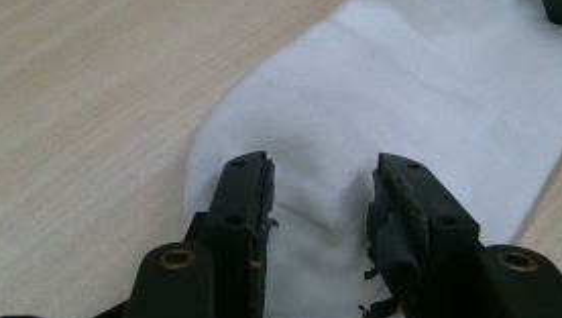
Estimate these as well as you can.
**Out of the surface at <86, 107> and the surface at <84, 290>, which one is the farther away?**
The surface at <86, 107>.

**Find which of the surface at <385, 304> and the surface at <49, 160> lies farther from the camera.**
The surface at <49, 160>.

**distance from camera to the surface at <459, 104>? Measure in cm.**
13.2 cm.

**The surface at <153, 186> vs the surface at <80, 17>: is the first one farther from the camera?**
No.

